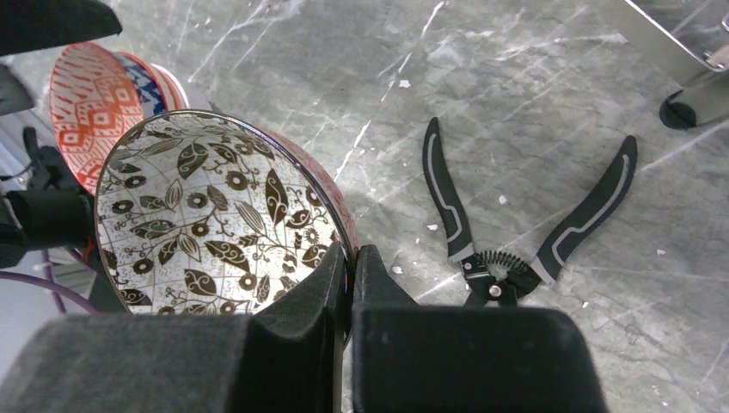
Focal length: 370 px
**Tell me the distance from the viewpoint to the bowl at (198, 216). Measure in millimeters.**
180 millimeters

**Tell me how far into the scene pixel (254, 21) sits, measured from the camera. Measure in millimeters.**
328 millimeters

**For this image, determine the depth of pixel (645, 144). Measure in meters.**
0.228 meters

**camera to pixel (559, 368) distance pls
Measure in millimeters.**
31 millimeters

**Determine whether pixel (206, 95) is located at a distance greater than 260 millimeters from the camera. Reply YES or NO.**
YES

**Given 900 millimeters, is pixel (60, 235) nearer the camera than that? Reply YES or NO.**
YES

